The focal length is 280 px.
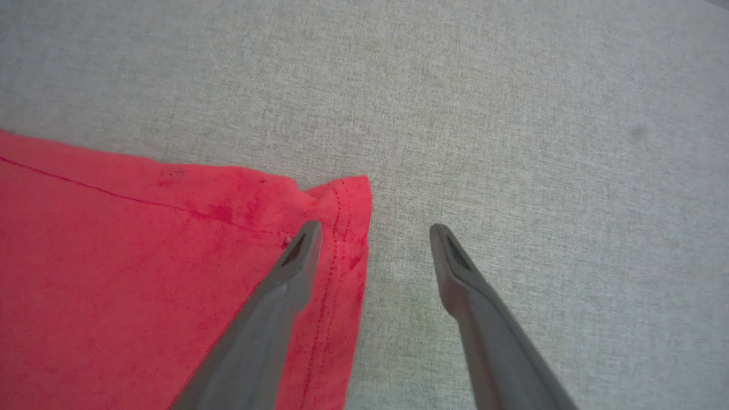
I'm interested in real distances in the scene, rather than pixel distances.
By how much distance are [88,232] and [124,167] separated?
32 mm

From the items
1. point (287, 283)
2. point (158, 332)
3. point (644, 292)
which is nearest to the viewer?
point (287, 283)

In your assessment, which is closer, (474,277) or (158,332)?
(474,277)

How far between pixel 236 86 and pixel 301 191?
62 mm

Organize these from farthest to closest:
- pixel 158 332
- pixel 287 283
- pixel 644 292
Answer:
pixel 644 292, pixel 158 332, pixel 287 283

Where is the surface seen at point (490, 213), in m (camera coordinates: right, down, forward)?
(0.060, 0.005, 0.134)

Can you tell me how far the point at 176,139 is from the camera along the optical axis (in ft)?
0.425

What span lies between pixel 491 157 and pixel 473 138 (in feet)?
0.042

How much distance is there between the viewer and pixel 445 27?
15.3 cm

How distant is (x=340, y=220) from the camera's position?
12.4 centimetres

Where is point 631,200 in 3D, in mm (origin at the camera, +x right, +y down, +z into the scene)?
(139, -2, 142)

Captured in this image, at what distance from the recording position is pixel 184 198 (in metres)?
0.122

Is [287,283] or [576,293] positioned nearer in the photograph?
[287,283]

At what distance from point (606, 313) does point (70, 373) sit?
24.0 cm

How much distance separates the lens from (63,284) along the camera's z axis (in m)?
0.114

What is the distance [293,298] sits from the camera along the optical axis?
0.078 metres

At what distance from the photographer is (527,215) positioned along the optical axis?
0.136 m

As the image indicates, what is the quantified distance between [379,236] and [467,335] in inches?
2.47

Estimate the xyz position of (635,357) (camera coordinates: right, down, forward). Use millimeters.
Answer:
(132, 75, 130)

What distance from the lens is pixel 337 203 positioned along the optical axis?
0.124 metres

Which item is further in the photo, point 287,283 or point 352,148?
point 352,148

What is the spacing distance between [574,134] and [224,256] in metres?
0.183

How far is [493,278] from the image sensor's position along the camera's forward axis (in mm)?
129
